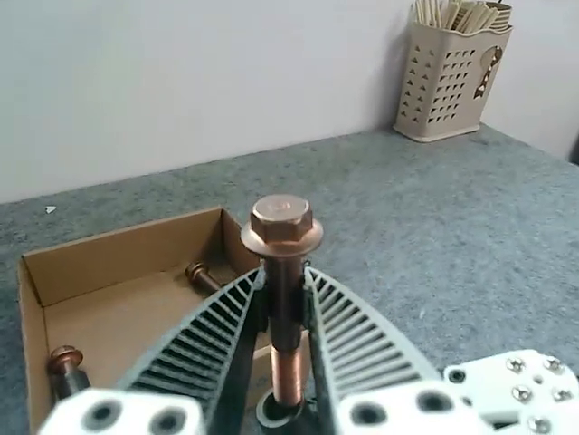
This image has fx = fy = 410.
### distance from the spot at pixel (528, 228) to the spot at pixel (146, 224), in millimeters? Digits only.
404

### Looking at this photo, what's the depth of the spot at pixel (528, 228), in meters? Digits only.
0.458

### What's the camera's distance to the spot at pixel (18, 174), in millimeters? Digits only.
415

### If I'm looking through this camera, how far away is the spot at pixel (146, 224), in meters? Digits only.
0.324

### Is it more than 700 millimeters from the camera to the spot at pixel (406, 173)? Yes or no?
no

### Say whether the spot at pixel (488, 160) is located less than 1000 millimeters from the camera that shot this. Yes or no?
yes

